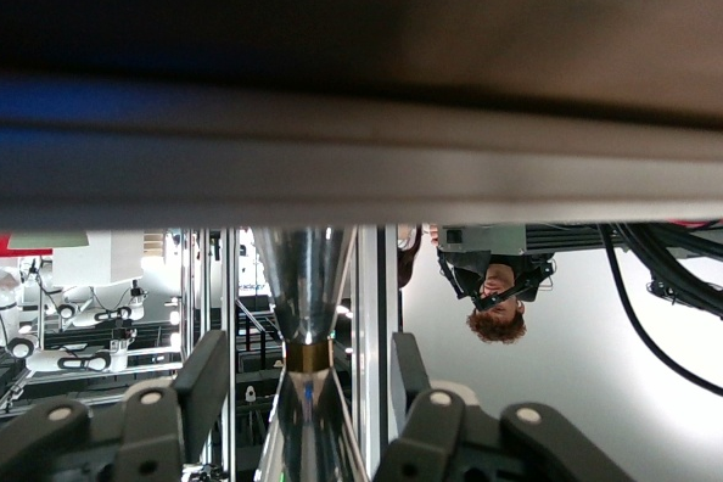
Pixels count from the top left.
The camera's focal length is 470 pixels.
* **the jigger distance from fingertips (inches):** 2
